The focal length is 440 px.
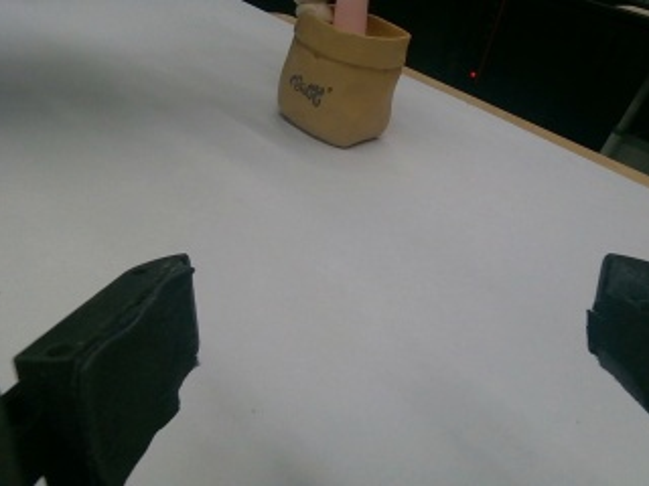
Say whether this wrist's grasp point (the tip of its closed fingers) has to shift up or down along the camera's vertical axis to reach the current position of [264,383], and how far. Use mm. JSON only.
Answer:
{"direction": "down", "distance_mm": 43}

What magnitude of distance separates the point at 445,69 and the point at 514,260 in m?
1.871

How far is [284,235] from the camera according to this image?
0.225 meters

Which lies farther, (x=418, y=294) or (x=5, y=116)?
(x=5, y=116)

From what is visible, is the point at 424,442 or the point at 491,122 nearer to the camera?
the point at 424,442

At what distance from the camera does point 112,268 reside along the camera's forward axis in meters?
0.189

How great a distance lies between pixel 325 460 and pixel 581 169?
0.342 meters

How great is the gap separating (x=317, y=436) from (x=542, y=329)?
4.75 inches

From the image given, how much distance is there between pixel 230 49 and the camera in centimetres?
44.7

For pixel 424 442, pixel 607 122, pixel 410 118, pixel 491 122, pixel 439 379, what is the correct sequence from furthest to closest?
pixel 607 122 > pixel 491 122 > pixel 410 118 > pixel 439 379 > pixel 424 442

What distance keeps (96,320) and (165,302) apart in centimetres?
1.2

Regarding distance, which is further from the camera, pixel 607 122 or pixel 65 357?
pixel 607 122

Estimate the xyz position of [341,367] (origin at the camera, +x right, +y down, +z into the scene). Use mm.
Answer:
(7, 47, 167)

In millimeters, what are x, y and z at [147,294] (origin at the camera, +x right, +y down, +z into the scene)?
(-29, 8, 74)

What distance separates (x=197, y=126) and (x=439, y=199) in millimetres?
168

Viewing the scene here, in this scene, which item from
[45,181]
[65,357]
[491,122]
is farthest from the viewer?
[491,122]

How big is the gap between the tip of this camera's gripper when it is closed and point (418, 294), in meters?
0.100

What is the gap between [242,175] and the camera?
0.263 meters

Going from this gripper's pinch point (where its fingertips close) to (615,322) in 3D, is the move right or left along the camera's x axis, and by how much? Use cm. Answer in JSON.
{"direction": "right", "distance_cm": 3.8}

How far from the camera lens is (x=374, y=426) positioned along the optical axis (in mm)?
149

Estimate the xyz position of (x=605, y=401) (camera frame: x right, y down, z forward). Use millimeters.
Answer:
(115, 65, 171)

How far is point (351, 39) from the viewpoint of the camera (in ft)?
0.884

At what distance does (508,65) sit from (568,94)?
0.886 ft

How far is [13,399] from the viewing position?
60 millimetres

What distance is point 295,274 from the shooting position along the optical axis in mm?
204

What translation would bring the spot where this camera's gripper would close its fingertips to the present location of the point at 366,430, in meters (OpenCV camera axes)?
(-0.003, 0.057, 0.036)

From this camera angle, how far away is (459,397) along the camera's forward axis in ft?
0.535
